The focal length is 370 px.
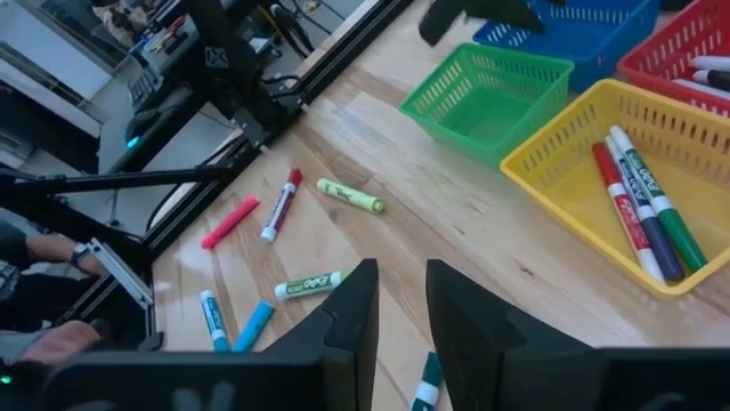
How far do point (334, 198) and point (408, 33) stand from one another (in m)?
0.343

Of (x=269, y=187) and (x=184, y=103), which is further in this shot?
(x=184, y=103)

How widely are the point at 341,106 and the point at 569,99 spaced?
1.188 feet

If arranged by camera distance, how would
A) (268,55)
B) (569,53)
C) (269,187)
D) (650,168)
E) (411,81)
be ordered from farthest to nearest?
(268,55) → (269,187) → (411,81) → (569,53) → (650,168)

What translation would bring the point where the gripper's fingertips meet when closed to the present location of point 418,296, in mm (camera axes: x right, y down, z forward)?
(38, 64, 241)

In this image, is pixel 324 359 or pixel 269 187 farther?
pixel 269 187

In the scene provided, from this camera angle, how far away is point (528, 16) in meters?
0.349

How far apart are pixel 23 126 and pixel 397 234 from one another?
4.538 metres

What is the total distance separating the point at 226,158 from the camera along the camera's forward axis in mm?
719

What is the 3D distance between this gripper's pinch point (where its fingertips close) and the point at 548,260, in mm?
238

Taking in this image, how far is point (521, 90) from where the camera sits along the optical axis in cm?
40.2

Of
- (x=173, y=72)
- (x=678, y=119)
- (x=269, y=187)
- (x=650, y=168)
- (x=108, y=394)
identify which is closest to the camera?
(x=108, y=394)

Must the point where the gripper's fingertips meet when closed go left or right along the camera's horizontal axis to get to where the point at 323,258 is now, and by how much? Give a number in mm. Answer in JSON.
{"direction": "left", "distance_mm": 62}

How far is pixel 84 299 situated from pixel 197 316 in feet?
1.185

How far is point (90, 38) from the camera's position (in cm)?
406.9

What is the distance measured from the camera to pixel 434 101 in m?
0.444

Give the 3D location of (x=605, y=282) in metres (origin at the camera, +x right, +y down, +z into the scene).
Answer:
(0.176, 0.055, 0.271)

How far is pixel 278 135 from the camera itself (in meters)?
0.698

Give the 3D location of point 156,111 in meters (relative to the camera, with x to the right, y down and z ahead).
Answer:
(-0.576, -0.267, 1.010)

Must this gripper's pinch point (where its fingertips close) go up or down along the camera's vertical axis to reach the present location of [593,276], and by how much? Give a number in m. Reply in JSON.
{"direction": "down", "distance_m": 0.033}

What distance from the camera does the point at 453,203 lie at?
386mm

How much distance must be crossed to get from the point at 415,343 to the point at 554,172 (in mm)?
194

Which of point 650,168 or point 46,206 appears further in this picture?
point 46,206

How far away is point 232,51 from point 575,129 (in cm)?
48.9

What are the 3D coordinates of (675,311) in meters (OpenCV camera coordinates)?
(0.202, 0.067, 0.240)

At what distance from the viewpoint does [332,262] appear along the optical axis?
437mm

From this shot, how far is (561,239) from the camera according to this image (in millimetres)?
305
